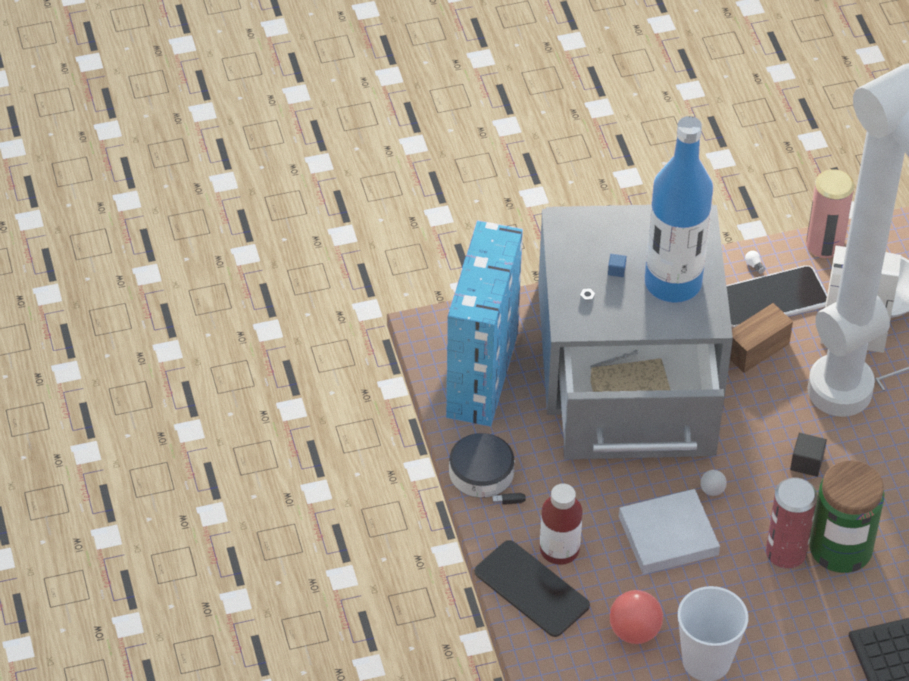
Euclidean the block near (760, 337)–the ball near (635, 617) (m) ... 0.49
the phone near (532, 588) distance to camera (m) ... 3.77
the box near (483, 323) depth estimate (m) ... 3.77
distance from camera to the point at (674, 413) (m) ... 3.82
